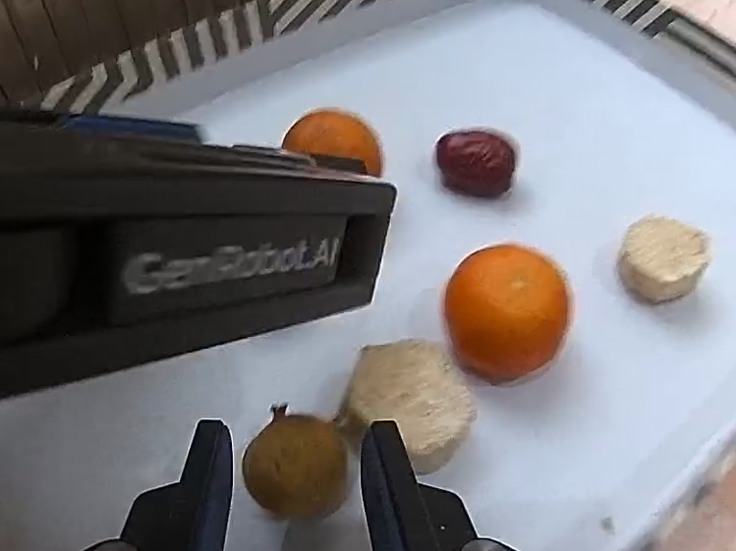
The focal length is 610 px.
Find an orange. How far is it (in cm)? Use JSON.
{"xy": [507, 297], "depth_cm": 13.6}
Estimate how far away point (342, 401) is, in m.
0.139
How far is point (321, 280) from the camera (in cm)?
7.4
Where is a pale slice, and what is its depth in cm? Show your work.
Position in the image: (409, 381)
Endpoints: (354, 371), (469, 430)
Apparent span = sqrt((469 - 354)**2 + (430 - 371)**2) = 129 px
Actual span ~ 3.0 cm
Distance from the camera = focal length * actual span / apparent span = 610 * 3.0 / 129 = 14.2 cm
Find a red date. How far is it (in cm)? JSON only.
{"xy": [475, 160], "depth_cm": 18.1}
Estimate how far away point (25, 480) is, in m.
0.150
